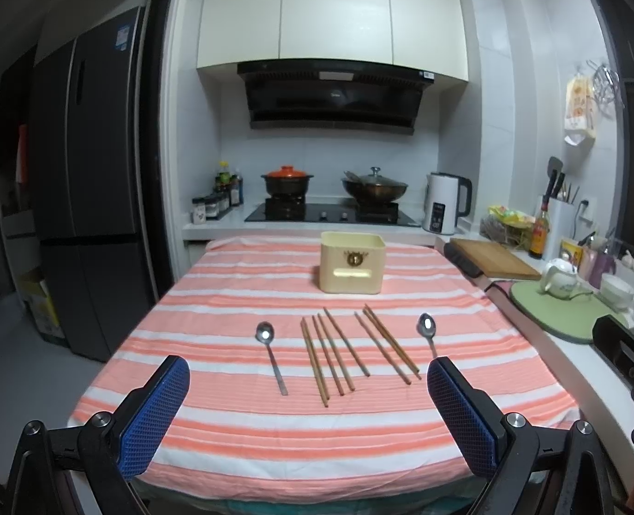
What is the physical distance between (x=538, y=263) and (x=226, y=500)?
1.137 m

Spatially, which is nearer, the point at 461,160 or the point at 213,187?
the point at 461,160

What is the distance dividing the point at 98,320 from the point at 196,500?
1.369 meters

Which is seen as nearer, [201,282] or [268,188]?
[201,282]

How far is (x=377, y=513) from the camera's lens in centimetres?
27.0

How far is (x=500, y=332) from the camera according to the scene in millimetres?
530

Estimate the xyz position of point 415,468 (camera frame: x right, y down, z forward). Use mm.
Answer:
(124, 252, 259)

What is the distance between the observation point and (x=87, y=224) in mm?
995

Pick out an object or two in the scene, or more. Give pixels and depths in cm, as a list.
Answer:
- cream box [352,267]: 68.7 cm
- table [263,438]: 30.8 cm

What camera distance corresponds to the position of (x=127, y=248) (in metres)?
1.021

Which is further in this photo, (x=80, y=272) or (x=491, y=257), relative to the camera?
(x=80, y=272)

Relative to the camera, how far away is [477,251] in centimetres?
83.8

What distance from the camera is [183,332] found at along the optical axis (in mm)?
521

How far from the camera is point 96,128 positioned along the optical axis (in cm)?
85.0

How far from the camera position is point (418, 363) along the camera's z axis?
0.461 metres

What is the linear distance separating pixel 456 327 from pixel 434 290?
0.589ft

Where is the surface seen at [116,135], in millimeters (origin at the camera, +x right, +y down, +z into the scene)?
(-803, -516, 868)

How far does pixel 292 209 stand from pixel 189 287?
70.6cm
